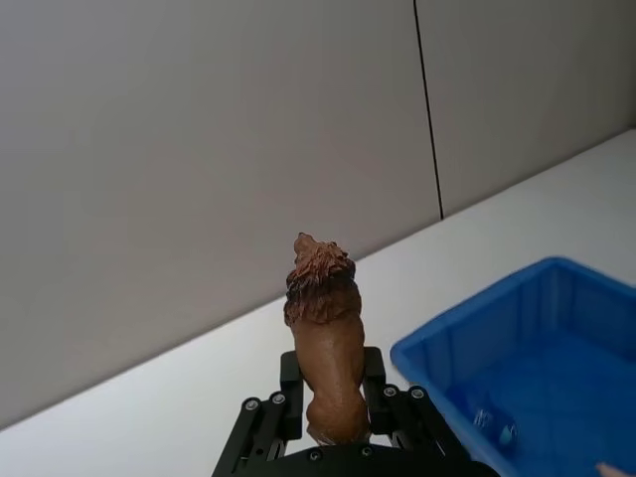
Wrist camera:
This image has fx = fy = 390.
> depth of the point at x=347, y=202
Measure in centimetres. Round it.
The point at x=347, y=202 sits about 51 cm away.
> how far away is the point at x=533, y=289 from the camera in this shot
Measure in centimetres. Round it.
Roughly 33 cm from the viewpoint.
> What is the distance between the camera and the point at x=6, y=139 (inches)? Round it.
About 13 in from the camera.
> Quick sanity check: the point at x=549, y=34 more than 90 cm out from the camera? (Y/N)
N.
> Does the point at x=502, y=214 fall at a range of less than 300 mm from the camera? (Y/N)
N.
